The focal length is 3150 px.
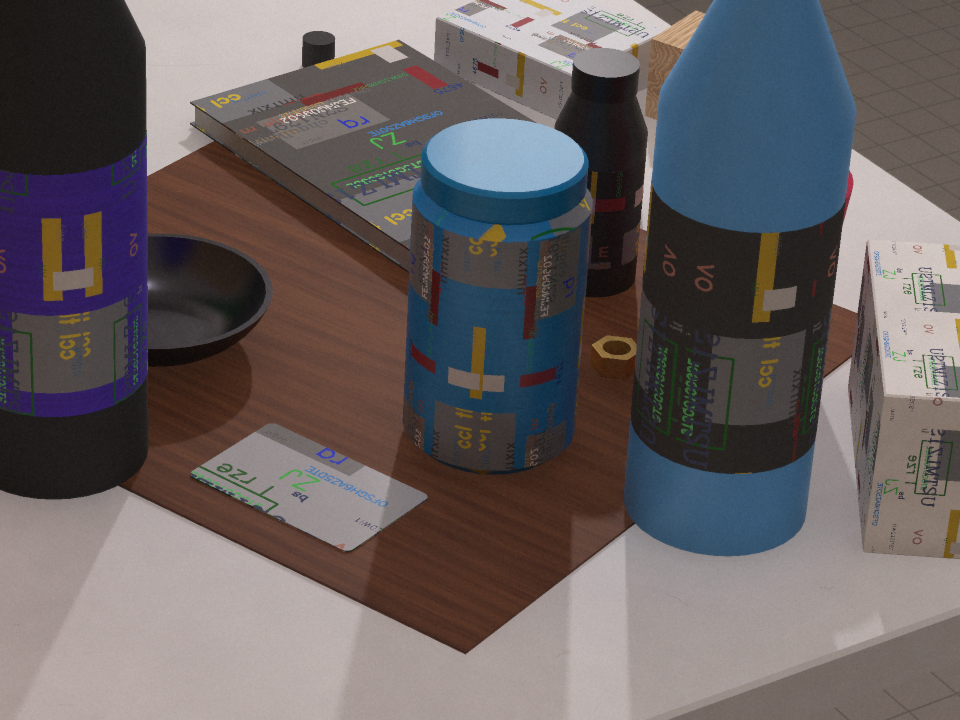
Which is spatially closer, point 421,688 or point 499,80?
point 421,688

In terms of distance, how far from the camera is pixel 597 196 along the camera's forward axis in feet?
4.67

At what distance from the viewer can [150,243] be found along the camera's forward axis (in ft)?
4.69

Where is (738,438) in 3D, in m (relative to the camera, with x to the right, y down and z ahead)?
(0.102, 0.031, 1.248)

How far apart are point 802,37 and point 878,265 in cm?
18.3

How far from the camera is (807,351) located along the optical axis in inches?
48.79

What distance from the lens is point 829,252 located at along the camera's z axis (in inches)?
48.13

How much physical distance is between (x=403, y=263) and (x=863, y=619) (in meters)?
0.32

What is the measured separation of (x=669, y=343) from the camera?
1239 millimetres

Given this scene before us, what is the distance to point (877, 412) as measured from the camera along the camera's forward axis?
4.160 feet

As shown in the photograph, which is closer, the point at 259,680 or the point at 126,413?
the point at 259,680

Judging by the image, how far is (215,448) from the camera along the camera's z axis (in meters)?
1.33

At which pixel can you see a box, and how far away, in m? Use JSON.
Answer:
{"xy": [534, 46], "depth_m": 1.611}

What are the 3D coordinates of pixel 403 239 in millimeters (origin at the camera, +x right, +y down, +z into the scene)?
(-35, -56, 1462)

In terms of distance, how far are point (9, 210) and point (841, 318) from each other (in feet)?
1.36

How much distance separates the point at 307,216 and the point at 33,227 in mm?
295

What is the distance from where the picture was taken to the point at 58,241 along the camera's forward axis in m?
1.23

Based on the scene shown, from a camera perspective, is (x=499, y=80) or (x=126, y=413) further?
(x=499, y=80)

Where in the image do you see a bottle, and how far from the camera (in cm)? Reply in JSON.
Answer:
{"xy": [612, 159], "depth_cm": 141.4}
